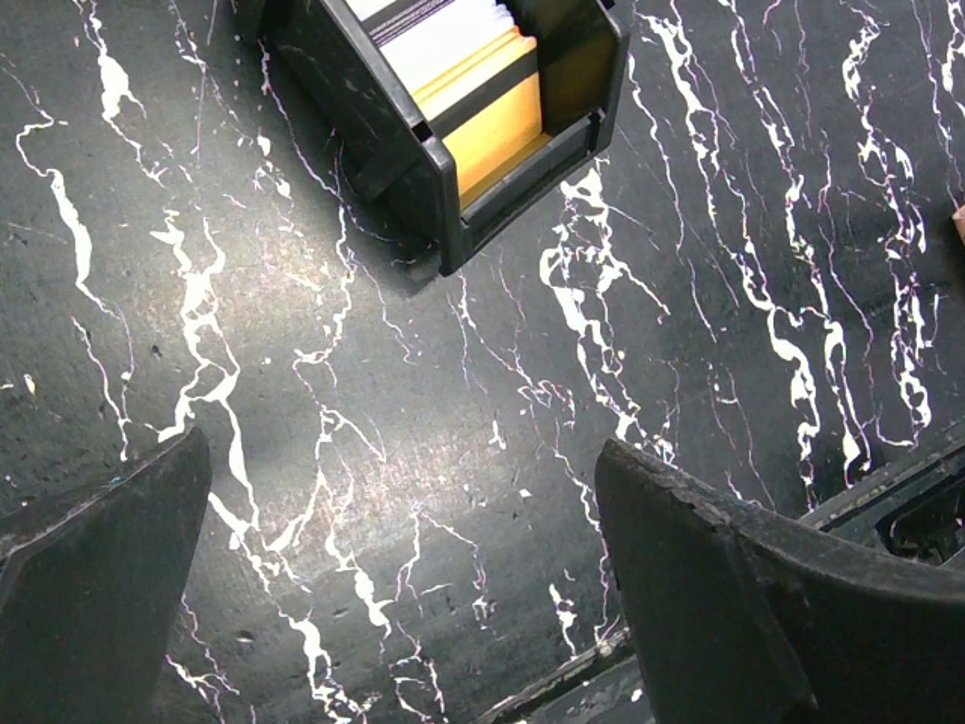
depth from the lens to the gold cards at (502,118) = 32.4 cm
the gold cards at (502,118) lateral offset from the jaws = Right 5.0 cm
